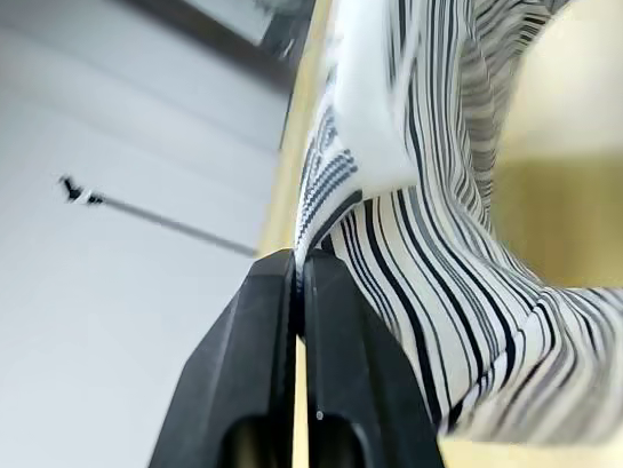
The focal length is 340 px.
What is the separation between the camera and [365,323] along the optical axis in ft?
0.22

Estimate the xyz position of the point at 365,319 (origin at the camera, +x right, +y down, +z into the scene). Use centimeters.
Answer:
(1.0, 1.7, 6.7)

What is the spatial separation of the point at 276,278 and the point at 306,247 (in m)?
0.01

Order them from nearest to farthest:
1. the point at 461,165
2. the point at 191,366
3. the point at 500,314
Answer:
the point at 191,366, the point at 500,314, the point at 461,165

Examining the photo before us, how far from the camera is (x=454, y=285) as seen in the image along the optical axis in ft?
0.39

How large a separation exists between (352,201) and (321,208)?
13mm

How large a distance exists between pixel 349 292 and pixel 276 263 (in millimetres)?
19

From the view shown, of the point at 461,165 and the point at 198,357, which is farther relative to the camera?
the point at 461,165

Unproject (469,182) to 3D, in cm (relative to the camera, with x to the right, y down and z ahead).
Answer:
(7.6, -2.5, 16.7)

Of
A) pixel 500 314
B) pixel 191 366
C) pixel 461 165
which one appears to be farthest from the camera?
pixel 461 165

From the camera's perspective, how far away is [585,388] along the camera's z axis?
0.345ft

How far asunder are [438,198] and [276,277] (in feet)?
0.30

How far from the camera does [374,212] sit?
11.5 cm

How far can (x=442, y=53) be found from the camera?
152mm

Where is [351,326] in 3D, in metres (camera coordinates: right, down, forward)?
(0.007, 0.017, 0.064)

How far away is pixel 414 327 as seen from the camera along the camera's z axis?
107 millimetres

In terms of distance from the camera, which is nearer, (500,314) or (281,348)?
(281,348)

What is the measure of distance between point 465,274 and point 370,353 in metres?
0.08

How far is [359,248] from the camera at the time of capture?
4.31 inches

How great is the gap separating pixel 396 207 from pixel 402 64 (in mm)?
55

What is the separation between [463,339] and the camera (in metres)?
0.11

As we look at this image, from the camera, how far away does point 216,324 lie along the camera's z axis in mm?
65

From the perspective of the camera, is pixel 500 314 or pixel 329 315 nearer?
pixel 329 315
